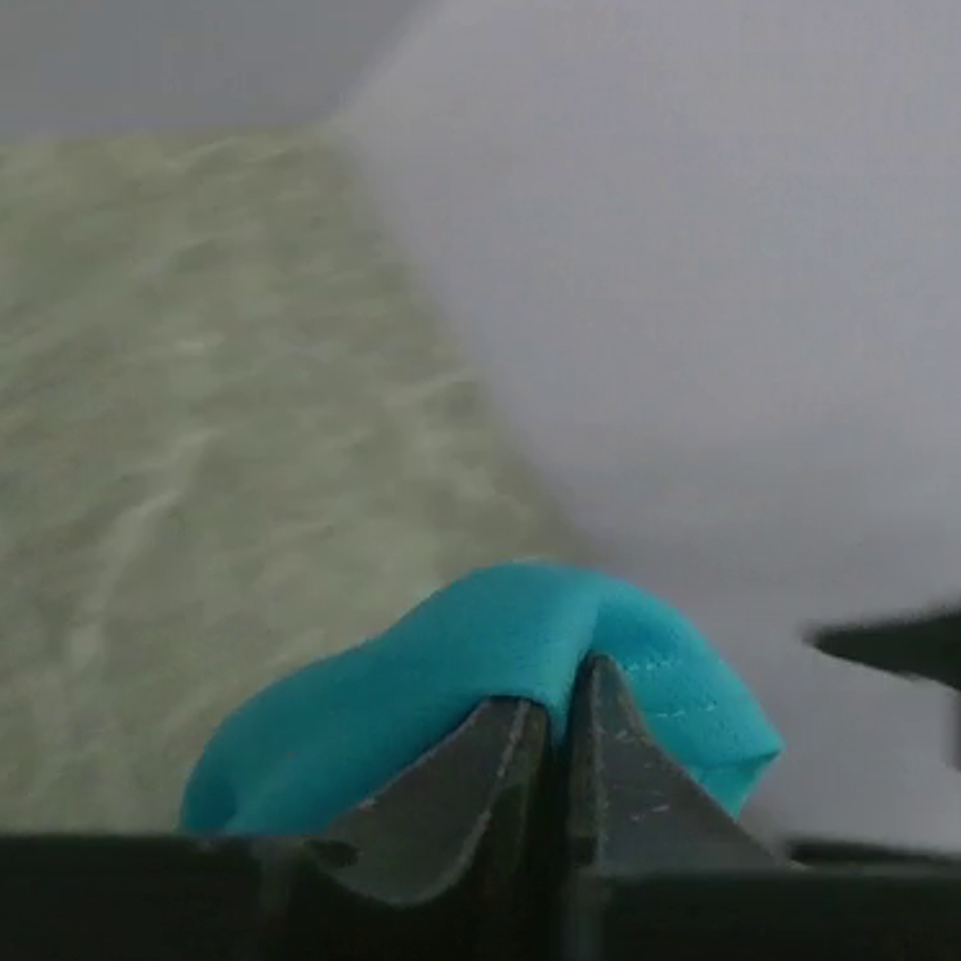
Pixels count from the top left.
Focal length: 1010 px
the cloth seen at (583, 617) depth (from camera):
6 in
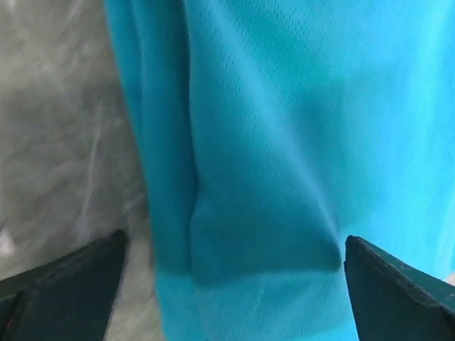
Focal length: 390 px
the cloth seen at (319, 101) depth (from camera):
6 in
